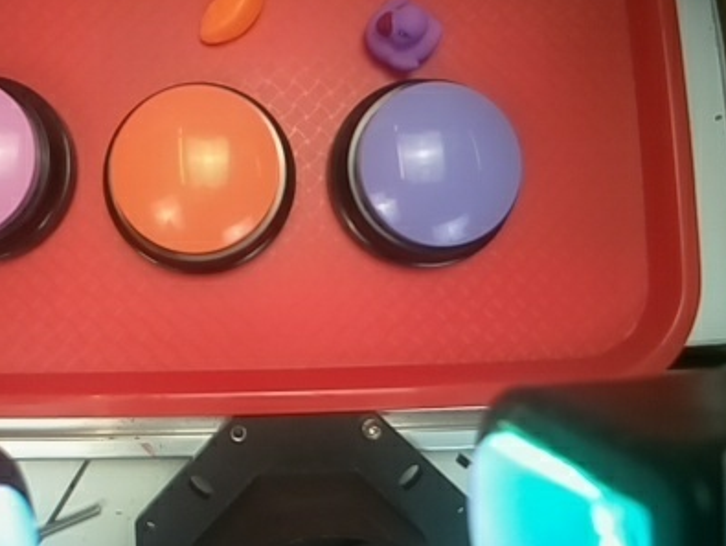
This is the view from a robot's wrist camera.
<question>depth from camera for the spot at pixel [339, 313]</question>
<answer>Around 29.1 centimeters</answer>
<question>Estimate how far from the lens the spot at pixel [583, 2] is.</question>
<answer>Around 32.4 centimeters</answer>
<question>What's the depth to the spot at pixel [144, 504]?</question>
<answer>Around 27.4 centimeters</answer>
